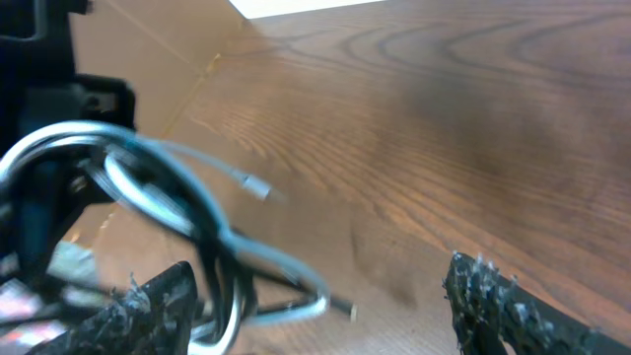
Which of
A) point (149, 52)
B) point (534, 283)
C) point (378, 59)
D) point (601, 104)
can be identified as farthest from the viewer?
point (149, 52)

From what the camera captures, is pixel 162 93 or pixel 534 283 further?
pixel 162 93

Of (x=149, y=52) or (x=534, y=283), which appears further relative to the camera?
(x=149, y=52)

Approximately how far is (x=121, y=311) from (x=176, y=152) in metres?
0.83

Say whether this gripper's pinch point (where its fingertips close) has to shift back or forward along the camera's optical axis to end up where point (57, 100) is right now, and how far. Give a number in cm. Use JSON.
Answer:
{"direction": "forward", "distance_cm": 5.1}

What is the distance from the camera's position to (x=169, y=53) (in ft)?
2.94

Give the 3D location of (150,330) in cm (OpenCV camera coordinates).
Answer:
(-3.4, 3.3, 6.7)

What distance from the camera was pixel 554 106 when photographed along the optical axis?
30.7 centimetres

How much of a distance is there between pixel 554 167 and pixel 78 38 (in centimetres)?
97.9

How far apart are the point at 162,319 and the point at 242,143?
590mm

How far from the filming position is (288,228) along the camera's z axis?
454mm

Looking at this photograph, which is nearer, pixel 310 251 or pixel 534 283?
pixel 534 283

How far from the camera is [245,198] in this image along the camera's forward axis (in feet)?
1.80

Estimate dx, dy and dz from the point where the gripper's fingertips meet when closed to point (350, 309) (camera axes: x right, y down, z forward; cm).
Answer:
(4.1, 10.7, 24.6)

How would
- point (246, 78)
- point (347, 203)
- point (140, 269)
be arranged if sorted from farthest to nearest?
point (246, 78), point (140, 269), point (347, 203)

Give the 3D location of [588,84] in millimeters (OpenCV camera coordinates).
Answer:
(259, -86, 298)

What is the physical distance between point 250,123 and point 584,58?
1.717ft

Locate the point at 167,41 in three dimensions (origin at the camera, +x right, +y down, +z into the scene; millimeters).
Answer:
(-405, -373, 884)

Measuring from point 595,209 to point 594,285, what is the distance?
6.0cm

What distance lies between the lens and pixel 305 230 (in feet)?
1.42

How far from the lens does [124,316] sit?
6.4 cm

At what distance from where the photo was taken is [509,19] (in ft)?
1.27

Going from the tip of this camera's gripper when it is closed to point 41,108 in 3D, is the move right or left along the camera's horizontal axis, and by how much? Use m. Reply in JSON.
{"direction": "left", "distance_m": 0.122}

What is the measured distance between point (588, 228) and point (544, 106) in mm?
128

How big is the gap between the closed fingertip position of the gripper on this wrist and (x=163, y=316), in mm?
41

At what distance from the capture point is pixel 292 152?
52.8 cm

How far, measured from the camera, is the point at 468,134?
0.35 m
